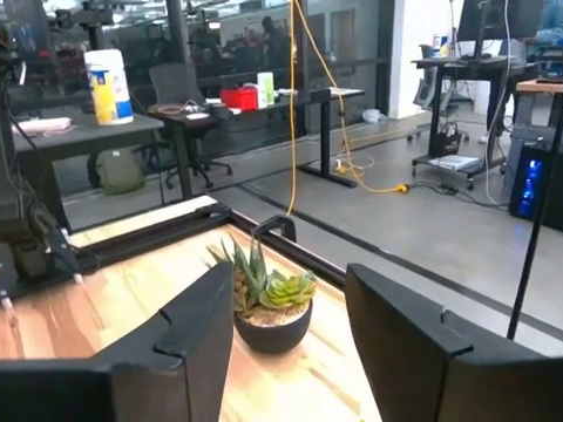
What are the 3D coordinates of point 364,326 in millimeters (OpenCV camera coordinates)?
(19, 27, 91)

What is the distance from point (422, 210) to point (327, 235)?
803 mm

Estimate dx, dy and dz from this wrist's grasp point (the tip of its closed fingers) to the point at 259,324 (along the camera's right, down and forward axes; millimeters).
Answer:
(-29, 108, 316)

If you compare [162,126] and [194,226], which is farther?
[162,126]

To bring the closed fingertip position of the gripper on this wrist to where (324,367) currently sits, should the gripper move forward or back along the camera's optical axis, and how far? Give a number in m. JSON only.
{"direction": "forward", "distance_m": 0.330}

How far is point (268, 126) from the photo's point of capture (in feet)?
13.31

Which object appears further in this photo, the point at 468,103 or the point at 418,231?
the point at 468,103

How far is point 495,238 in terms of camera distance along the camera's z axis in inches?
95.53

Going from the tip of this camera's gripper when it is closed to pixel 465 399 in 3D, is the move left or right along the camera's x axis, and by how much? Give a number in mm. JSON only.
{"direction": "right", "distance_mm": 22}

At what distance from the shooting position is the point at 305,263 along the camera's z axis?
0.63 meters

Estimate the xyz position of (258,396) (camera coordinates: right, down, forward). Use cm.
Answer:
(-2.5, 19.9, 40.5)

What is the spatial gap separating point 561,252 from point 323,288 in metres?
2.26

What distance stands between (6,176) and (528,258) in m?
1.24

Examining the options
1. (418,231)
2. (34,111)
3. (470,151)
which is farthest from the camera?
(470,151)

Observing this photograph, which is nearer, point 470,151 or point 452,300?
point 452,300

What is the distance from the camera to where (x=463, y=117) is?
373.8 cm

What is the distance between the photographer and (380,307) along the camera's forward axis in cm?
8.2

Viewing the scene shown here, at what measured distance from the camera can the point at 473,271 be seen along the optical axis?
2.10m

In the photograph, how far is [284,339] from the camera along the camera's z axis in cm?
43.6

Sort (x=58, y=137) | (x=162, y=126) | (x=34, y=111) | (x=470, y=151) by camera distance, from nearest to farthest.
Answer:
(x=58, y=137) → (x=162, y=126) → (x=34, y=111) → (x=470, y=151)

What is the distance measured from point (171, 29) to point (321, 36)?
183.5 centimetres

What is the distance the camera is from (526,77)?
278.3 centimetres

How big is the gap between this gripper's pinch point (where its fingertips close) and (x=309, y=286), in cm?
35.3

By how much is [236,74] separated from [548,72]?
254.5 centimetres

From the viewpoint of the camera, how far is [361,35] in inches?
185.15

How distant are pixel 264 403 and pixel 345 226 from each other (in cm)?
229.4

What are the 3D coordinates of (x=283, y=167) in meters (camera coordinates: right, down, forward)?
(0.011, -0.442, 3.829)
